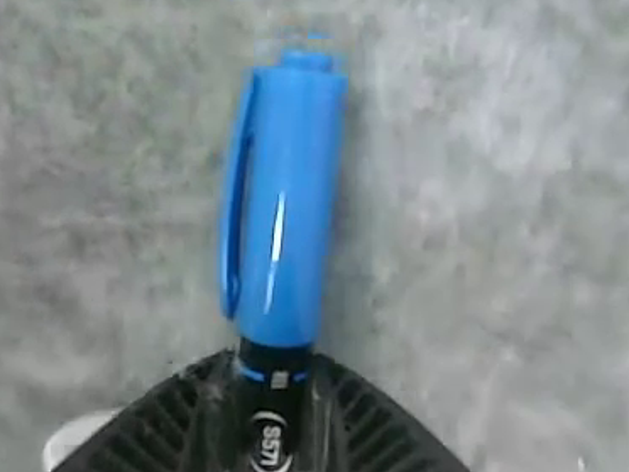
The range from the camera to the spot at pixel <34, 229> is 11.7 centimetres.
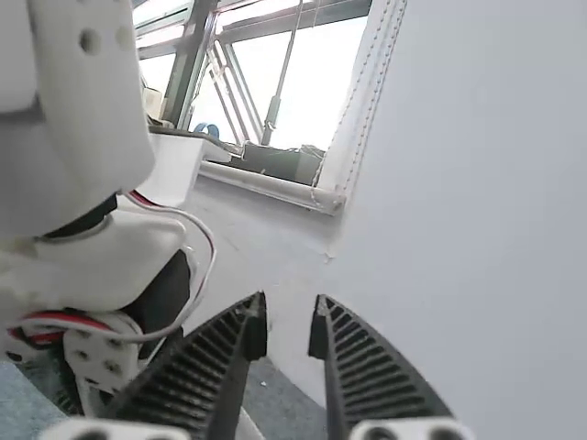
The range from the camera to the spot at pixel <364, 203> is 57.0 centimetres.
